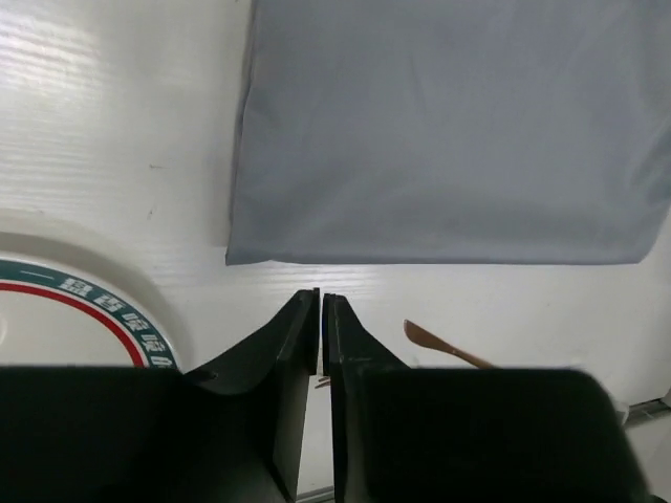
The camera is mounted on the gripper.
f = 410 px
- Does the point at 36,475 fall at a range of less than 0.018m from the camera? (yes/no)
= no
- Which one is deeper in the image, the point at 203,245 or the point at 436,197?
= point at 436,197
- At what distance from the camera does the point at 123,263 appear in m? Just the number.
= 0.233
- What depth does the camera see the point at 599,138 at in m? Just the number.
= 0.353
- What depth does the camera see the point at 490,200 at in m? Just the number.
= 0.328
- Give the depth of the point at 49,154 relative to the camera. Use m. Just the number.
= 0.198
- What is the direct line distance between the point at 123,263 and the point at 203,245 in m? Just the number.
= 0.045
